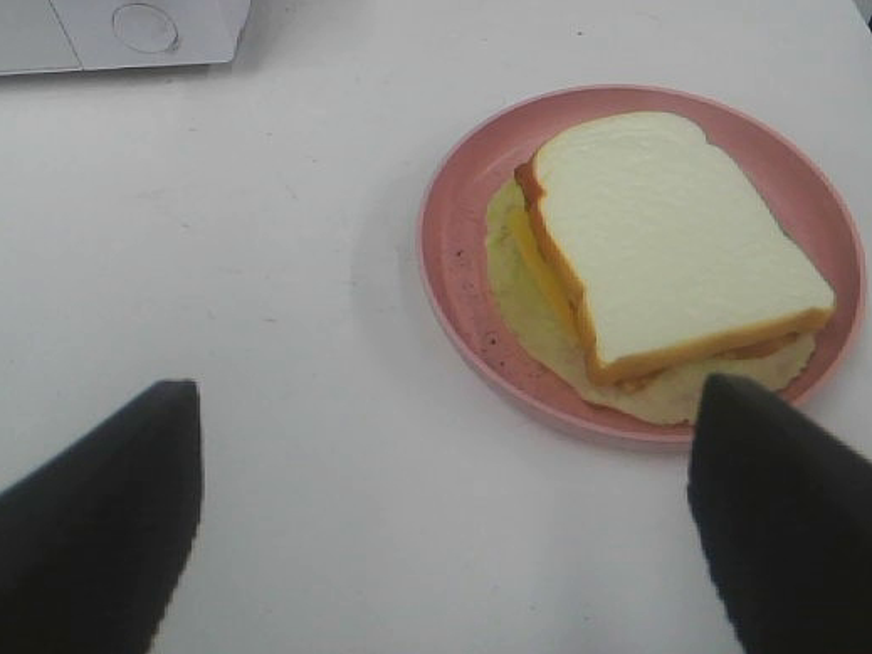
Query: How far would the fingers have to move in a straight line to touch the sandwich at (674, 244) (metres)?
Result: 0.273 m
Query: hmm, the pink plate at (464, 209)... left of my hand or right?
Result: right
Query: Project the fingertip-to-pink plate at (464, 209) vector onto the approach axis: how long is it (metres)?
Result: 0.314 m
